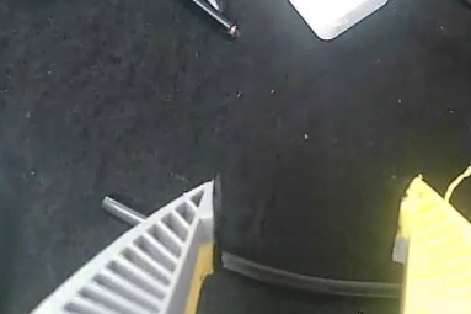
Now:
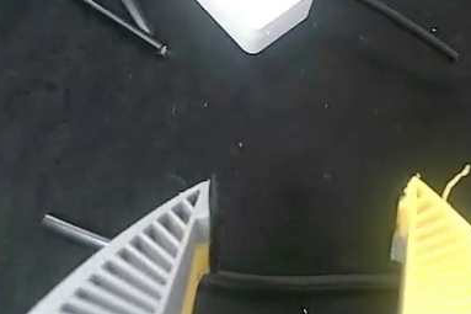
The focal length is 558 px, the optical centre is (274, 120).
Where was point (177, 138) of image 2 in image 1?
[241, 125]
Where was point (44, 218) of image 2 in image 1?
[104, 200]
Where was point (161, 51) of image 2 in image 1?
[230, 30]
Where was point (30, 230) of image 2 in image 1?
[88, 209]
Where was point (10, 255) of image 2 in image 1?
[68, 233]
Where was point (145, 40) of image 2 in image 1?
[214, 17]
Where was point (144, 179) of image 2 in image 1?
[205, 165]
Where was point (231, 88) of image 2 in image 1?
[300, 74]
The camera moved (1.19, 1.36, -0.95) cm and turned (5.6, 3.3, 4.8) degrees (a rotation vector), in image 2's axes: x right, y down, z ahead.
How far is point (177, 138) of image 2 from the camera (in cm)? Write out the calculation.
Match in image 1: (241, 125)
Lens distortion: small
Corrected for the turn = (241, 125) rotated by (-5.6, -3.3, -4.8) degrees = (211, 184)
Disparity in y = 184 - 138 = 46 px
Pixels from centre = 184 - 120 = 64 px
Depth = (focal length * move down - pixels from centre * move ahead) / disparity = (558 * 1.36 - 64 * (-0.95)) / 46 = (758.88 - (-60.8)) / 46 = 819.68 / 46 = 17.8 cm
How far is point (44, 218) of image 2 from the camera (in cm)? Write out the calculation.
Match in image 1: (104, 200)
Lens distortion: small
Corrected for the turn = (104, 200) rotated by (-5.6, -3.3, -4.8) degrees = (74, 275)
Disparity in y = 275 - 218 = 57 px
Pixels from centre = 275 - 120 = 155 px
Depth = (focal length * move down - pixels from centre * move ahead) / disparity = (558 * 1.36 - 155 * (-0.95)) / 57 = (758.88 - (-147.25)) / 57 = 906.13 / 57 = 15.9 cm
